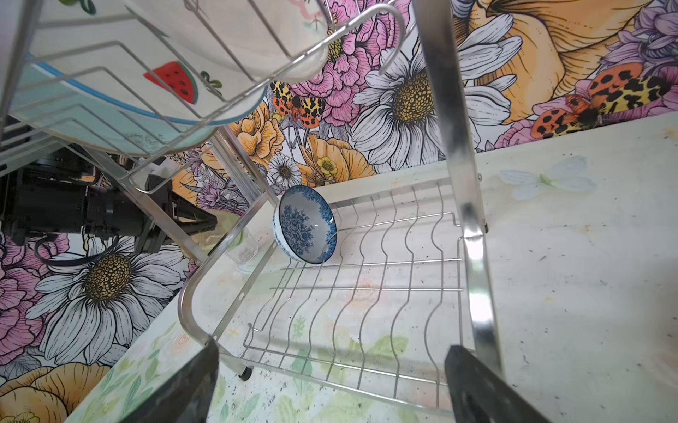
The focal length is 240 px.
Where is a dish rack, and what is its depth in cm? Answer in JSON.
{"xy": [399, 213], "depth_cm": 44.8}
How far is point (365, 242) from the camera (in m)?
0.43
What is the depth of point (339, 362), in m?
0.29
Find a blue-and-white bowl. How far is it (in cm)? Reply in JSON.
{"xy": [304, 225], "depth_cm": 41.3}
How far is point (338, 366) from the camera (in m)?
0.28
